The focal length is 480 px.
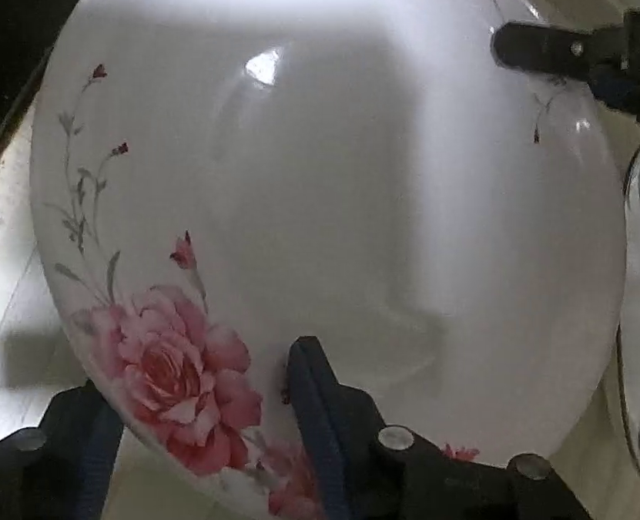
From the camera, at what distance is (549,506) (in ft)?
0.217

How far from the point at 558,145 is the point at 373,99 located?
80 millimetres

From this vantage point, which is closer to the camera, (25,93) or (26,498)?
(26,498)

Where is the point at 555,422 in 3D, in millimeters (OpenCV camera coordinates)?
(88, 58, 149)

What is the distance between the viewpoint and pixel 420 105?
167 mm

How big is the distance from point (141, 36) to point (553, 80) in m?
0.153

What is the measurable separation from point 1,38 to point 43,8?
0.019 meters

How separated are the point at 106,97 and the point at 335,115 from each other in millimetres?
80

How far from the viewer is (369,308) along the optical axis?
0.523ft

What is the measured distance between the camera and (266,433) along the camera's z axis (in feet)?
0.374

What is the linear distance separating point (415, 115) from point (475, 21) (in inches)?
1.71

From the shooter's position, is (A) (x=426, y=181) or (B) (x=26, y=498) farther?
(A) (x=426, y=181)

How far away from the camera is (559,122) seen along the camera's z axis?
0.550 ft

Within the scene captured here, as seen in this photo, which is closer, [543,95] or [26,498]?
[26,498]

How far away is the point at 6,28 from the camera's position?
4.61 inches

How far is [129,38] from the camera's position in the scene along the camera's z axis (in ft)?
0.344

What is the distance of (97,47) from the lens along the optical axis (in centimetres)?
9.9

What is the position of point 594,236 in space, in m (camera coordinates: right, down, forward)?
(0.114, -0.007, 0.169)

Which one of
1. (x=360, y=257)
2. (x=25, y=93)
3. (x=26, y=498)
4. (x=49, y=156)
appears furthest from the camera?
(x=360, y=257)

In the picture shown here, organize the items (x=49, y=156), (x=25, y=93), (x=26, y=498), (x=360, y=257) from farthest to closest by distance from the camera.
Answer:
(x=360, y=257)
(x=25, y=93)
(x=49, y=156)
(x=26, y=498)

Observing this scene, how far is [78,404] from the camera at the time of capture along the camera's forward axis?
0.275 feet

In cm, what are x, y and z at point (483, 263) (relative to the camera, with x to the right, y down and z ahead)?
(6.3, 0.2, 17.2)
